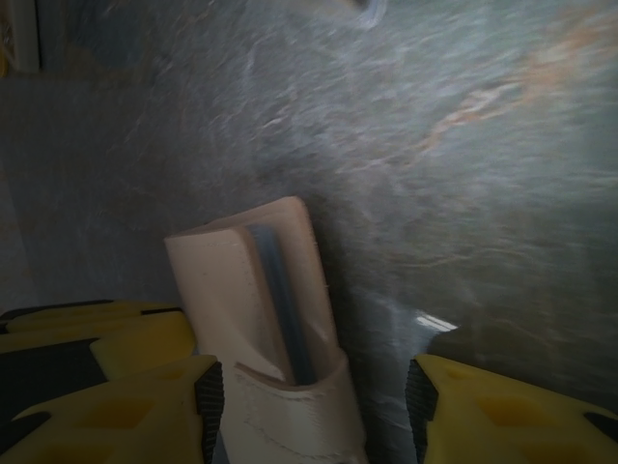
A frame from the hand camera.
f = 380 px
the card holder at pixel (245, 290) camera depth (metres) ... 0.098
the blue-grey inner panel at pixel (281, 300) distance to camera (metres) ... 0.098
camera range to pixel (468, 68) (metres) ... 0.070
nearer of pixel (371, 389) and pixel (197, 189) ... pixel (371, 389)
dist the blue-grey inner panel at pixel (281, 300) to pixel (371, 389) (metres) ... 0.039
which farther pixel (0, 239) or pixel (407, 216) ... pixel (0, 239)
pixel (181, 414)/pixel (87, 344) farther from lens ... pixel (87, 344)
